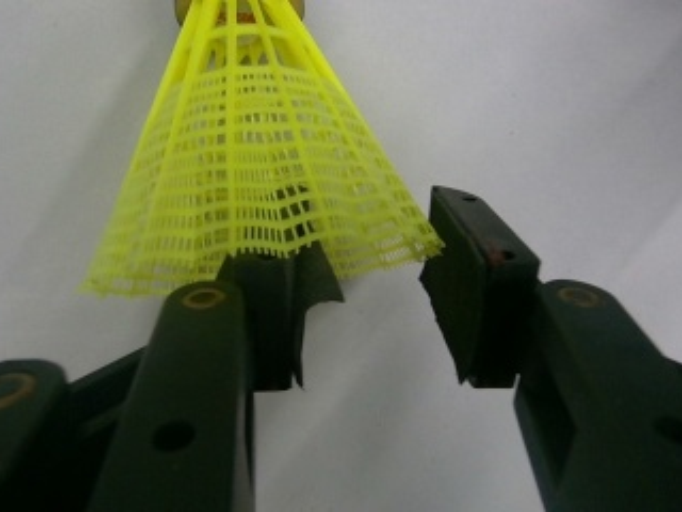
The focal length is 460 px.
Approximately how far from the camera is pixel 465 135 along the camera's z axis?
13.1 centimetres

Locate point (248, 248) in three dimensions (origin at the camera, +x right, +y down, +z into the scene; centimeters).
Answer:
(-1.5, -0.1, 7.7)

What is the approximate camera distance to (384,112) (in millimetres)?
124

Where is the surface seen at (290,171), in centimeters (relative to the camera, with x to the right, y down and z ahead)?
(-0.8, -1.4, 7.6)

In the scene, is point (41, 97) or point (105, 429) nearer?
point (105, 429)

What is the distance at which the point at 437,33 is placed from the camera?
12.5 centimetres

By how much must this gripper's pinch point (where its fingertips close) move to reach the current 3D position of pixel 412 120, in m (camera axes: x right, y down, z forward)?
(0.014, -0.033, 0.019)

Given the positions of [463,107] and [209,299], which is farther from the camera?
[463,107]

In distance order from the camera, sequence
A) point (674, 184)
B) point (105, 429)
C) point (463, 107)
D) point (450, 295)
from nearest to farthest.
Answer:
1. point (105, 429)
2. point (450, 295)
3. point (463, 107)
4. point (674, 184)

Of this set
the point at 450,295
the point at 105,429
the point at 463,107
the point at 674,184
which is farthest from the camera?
the point at 674,184

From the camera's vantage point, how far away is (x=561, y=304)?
7.4cm

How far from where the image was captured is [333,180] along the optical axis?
0.254 ft

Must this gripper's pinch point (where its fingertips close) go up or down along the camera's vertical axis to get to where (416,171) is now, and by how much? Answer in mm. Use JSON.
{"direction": "up", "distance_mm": 19}

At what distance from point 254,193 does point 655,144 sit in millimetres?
139

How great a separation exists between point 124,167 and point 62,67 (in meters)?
0.025

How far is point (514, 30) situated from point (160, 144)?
0.348ft

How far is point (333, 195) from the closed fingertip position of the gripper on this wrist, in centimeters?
3.2

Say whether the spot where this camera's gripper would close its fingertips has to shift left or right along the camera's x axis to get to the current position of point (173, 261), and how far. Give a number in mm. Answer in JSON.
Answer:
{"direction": "left", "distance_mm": 34}

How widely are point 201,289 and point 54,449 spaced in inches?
1.20

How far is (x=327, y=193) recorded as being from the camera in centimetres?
7.7

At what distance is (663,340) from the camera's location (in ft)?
0.521

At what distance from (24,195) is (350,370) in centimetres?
9.2

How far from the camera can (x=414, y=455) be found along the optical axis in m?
0.140

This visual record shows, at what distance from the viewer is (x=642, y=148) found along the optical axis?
147 mm

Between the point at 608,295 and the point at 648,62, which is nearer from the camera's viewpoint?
the point at 608,295

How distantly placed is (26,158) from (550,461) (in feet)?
0.397

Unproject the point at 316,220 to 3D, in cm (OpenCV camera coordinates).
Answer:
(-0.4, -0.6, 7.9)
